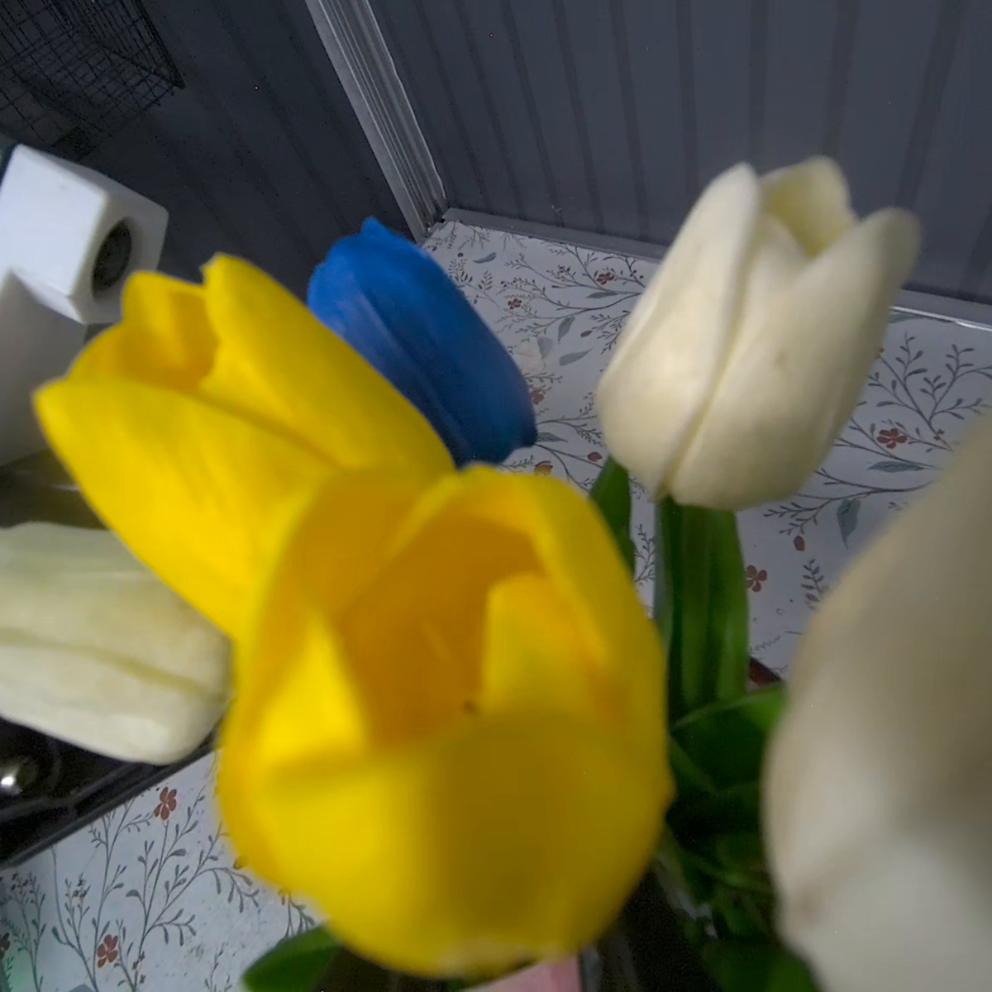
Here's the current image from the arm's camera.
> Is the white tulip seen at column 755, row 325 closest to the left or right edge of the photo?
right
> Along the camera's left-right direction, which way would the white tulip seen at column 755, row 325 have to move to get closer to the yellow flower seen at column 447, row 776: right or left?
left
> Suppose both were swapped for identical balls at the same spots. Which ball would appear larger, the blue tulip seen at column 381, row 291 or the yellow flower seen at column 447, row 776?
the yellow flower
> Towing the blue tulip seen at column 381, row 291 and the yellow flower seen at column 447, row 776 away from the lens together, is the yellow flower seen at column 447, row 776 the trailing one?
yes
